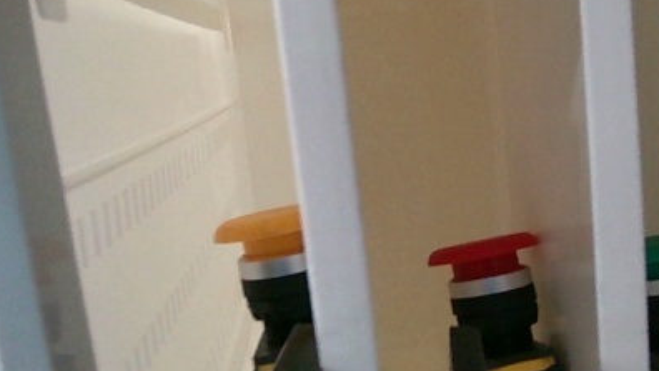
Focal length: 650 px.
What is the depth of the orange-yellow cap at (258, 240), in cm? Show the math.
Real span ≈ 1.3 cm
Opposite edges: (255, 213), (261, 258)
Apparent span = √((261 - 255)² + (258 - 213)²) = 45 px
Depth = focal length × real span / apparent span = 650 × 1.3 / 45 = 18.8 cm
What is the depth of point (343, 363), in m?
0.135
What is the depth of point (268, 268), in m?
0.187
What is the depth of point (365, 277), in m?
0.134
